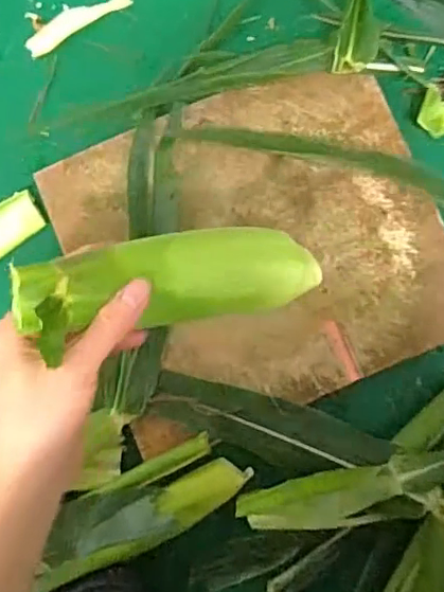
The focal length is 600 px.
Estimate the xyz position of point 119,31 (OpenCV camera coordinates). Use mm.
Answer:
(-89, -229, 498)

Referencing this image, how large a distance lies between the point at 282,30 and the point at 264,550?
0.43 m

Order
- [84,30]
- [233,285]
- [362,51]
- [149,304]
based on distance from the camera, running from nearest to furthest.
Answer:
[149,304] → [233,285] → [362,51] → [84,30]

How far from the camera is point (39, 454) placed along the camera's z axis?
31.8 cm

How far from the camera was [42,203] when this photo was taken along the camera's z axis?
49.5cm

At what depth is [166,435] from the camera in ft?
1.61

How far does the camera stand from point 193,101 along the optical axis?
486 mm

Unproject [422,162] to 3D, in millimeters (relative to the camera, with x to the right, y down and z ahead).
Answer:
(167, -112, 491)

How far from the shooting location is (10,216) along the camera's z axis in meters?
0.48

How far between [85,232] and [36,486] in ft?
0.73

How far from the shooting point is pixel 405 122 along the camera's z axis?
19.74 inches

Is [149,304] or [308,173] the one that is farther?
[308,173]

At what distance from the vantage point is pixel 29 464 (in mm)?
316

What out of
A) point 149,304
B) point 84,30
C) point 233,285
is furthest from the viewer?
point 84,30

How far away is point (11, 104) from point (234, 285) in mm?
267

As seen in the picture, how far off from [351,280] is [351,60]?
0.17 meters

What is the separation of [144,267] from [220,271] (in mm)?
57

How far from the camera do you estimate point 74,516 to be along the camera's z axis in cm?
47.5

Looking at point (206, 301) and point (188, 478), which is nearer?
point (206, 301)

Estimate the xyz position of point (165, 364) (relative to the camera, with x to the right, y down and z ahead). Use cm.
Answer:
(-4.5, 5.3, 48.9)

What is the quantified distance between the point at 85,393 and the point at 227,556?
243mm

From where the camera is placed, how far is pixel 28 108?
1.642ft

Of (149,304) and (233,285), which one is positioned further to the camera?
(233,285)
